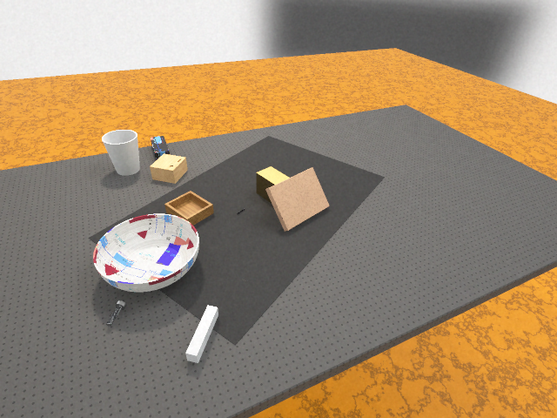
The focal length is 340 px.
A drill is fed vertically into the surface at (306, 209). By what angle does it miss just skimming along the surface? 41 deg
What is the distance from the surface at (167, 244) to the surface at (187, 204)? 13.0 centimetres
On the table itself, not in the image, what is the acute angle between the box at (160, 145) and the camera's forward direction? 25 deg
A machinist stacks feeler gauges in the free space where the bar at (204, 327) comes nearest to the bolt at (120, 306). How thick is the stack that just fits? 13.0 centimetres
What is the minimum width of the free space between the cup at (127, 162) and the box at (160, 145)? 4.2 centimetres
